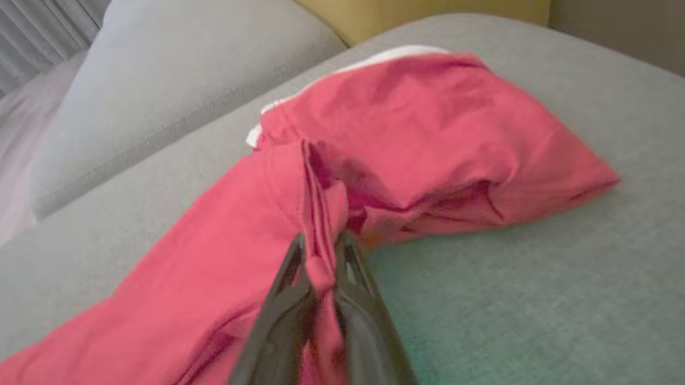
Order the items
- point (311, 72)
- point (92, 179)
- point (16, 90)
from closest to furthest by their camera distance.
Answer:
point (311, 72) → point (92, 179) → point (16, 90)

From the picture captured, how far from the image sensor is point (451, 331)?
154 millimetres

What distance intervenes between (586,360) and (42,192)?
0.641m

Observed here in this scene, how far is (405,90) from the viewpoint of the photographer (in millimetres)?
227

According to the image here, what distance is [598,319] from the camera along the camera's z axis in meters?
0.144

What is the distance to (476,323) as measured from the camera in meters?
0.154

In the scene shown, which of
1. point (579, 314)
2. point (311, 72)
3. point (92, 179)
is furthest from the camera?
point (92, 179)

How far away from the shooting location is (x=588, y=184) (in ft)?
0.554

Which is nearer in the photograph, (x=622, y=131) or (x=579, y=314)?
(x=579, y=314)

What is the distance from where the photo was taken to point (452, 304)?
0.161 metres

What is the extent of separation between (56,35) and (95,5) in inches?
16.70

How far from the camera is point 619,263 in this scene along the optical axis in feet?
0.514

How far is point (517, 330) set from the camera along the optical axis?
0.148m

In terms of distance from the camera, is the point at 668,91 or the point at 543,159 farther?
the point at 668,91

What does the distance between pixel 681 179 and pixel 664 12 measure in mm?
437

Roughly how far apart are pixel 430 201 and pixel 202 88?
445 millimetres

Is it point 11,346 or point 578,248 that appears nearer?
point 578,248

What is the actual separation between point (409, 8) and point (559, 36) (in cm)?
22.5

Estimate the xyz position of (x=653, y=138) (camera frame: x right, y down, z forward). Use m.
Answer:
(0.170, -0.030, 0.200)

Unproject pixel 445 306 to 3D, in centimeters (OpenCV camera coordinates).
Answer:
(4.7, 5.2, 16.2)

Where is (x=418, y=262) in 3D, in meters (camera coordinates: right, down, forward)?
(0.038, 0.035, 0.178)

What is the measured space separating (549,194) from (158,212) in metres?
0.258

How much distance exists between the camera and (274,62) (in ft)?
1.678
